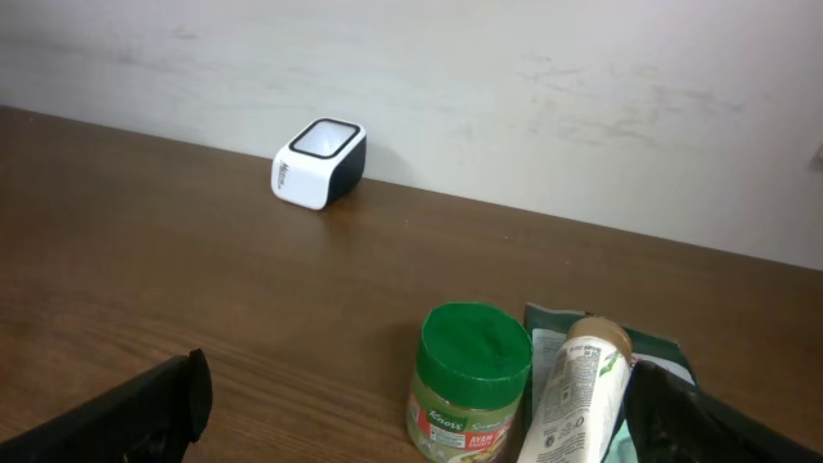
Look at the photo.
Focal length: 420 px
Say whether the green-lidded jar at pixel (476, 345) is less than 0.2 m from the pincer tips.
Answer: yes
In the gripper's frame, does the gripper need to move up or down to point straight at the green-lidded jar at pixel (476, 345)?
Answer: down
